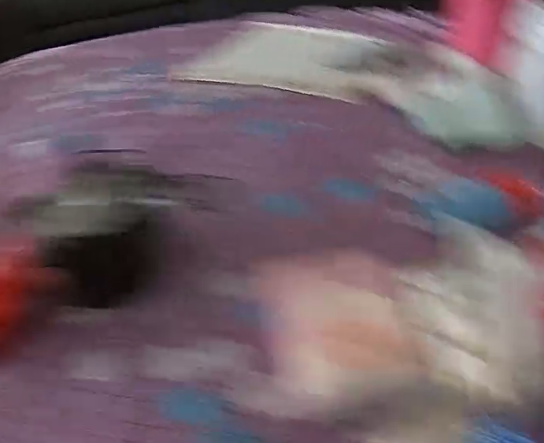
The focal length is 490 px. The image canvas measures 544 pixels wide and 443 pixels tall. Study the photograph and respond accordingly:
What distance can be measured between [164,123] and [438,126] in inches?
8.87

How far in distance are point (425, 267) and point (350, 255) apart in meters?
0.041

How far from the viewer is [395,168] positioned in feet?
1.077

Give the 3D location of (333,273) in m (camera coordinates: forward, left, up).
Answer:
(0.218, -0.028, -0.023)

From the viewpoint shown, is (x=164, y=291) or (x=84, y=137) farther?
(x=84, y=137)

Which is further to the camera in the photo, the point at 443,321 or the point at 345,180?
the point at 345,180

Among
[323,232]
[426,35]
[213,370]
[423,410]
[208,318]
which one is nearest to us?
[423,410]

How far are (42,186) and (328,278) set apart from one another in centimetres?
25.0

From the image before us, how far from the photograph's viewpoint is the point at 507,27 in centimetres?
44.3

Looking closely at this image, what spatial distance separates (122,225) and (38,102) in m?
0.387

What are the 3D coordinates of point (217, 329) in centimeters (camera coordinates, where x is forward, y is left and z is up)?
(22.6, 2.6, -5.1)

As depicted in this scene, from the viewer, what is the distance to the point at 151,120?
0.420 meters

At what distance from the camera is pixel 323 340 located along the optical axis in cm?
18.7

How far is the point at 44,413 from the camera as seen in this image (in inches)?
7.48

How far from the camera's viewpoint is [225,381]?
20.2cm

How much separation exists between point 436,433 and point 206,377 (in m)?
0.103

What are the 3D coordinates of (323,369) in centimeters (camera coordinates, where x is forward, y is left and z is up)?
(17.6, -2.0, -5.4)

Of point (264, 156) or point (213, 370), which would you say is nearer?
point (213, 370)

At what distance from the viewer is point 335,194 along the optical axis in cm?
30.7

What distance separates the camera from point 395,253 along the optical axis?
0.261 m

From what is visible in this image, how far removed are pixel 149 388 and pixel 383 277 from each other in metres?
0.117

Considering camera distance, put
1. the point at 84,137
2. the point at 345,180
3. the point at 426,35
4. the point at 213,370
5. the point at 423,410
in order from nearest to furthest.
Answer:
1. the point at 423,410
2. the point at 213,370
3. the point at 345,180
4. the point at 84,137
5. the point at 426,35

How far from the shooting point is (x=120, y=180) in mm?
241
